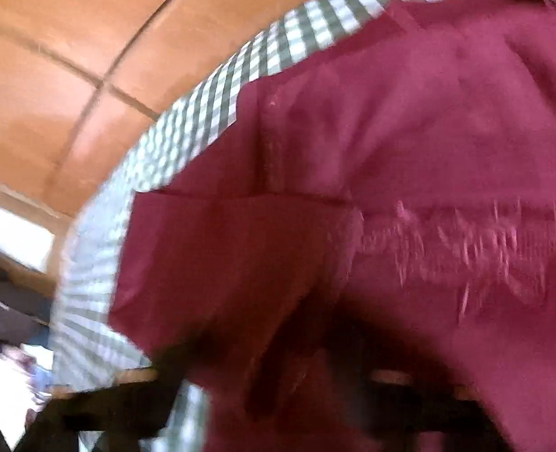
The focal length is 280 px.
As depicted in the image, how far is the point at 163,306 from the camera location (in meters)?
0.18

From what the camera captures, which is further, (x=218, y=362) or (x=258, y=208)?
(x=258, y=208)

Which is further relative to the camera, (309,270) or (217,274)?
(217,274)

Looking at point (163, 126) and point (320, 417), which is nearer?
point (320, 417)

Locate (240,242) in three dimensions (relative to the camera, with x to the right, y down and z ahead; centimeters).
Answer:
(-2.0, 0.9, 14.9)

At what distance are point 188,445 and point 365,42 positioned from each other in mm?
285

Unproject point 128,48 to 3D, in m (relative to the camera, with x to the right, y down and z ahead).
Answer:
(-0.229, -0.294, 0.329)

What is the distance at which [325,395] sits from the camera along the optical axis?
0.10 m

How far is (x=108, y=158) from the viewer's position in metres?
0.59

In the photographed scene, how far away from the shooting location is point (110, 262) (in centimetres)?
33.9

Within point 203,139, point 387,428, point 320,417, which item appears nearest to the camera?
point 387,428

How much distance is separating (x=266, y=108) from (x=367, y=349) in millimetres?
154

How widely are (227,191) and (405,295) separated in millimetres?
130

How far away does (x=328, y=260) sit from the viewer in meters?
0.11

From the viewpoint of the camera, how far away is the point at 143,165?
1.272 feet

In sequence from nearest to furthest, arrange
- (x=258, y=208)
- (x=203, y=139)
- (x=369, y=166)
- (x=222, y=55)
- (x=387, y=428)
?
(x=387, y=428)
(x=369, y=166)
(x=258, y=208)
(x=203, y=139)
(x=222, y=55)

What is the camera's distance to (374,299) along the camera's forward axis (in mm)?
98

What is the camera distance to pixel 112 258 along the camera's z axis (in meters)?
0.34

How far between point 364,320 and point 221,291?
0.08 m

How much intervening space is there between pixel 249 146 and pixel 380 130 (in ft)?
0.29

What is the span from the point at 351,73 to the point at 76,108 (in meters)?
0.57

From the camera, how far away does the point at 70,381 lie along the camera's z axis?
31.5 centimetres

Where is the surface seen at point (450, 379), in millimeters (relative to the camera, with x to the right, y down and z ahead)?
(60, 49, 70)
